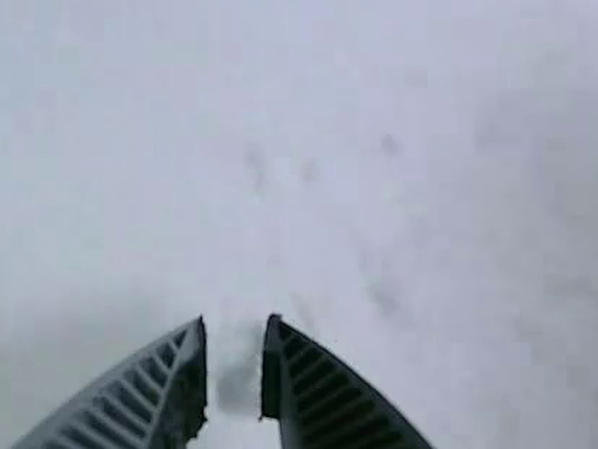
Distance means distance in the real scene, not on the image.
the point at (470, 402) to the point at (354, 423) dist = 7 centimeters
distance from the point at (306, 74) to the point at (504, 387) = 9 centimeters
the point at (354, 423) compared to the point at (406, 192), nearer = the point at (354, 423)
